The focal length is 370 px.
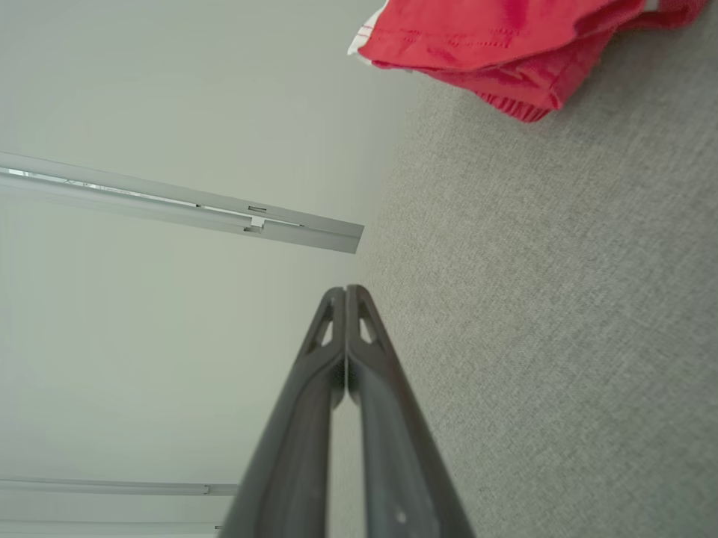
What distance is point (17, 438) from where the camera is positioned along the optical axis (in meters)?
0.95

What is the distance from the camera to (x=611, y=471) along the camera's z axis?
0.13 m

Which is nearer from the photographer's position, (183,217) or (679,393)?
(679,393)

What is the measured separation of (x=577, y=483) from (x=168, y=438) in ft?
3.98

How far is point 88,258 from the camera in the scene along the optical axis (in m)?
0.71

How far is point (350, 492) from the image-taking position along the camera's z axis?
1.076 ft

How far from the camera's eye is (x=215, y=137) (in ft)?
2.08

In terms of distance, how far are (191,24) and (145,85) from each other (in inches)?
4.85

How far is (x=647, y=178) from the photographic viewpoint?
0.450ft

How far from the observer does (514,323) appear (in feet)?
0.60

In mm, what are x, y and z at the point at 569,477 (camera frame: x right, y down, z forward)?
(81, 81, 146)

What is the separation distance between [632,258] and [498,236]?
71 millimetres

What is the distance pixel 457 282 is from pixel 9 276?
91.8cm

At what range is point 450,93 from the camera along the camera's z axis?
0.28 meters

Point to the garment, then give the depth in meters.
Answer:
(505, 45), 0.138 meters

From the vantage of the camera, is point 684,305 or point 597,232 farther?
point 597,232

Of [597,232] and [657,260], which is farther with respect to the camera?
[597,232]

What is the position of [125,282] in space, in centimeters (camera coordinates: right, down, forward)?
(-50.3, 2.9, 75.4)
